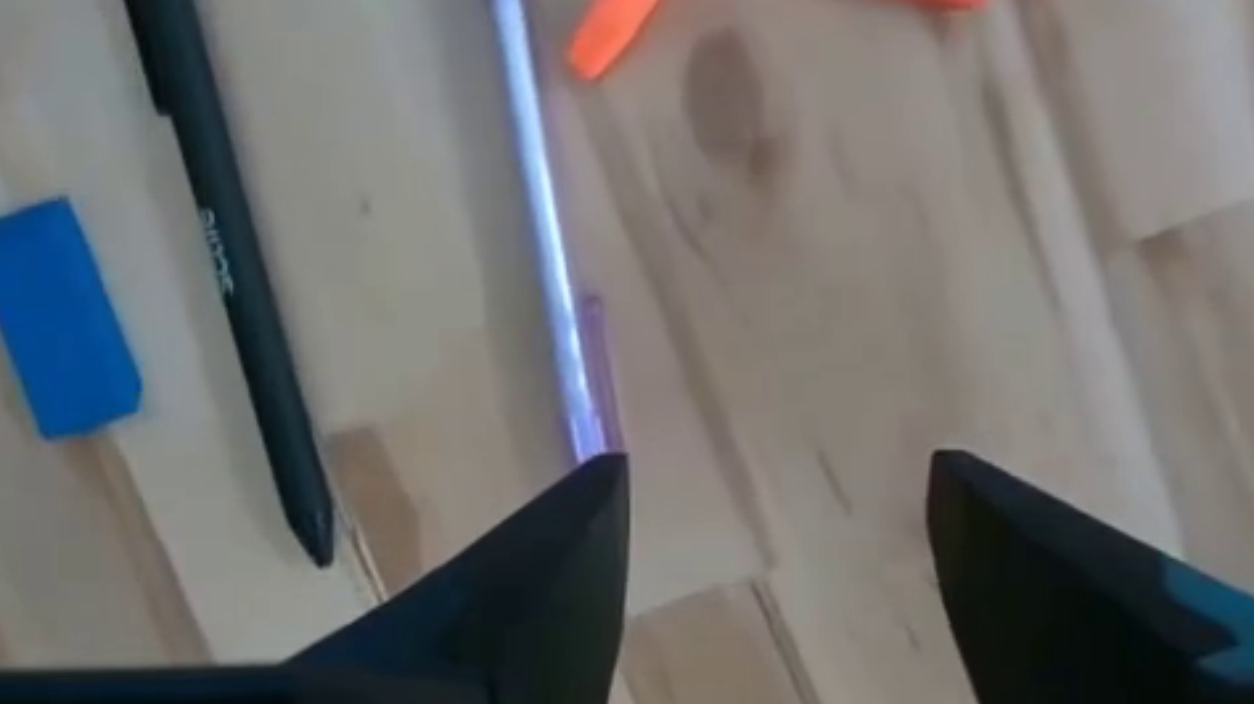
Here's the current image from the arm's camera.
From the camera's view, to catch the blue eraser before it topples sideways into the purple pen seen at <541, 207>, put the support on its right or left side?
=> Right.
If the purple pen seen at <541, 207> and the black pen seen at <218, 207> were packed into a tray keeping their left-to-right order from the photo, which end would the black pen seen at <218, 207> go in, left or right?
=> Left.
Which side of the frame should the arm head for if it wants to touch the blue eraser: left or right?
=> Left.
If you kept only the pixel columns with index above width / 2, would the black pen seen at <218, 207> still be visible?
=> No.
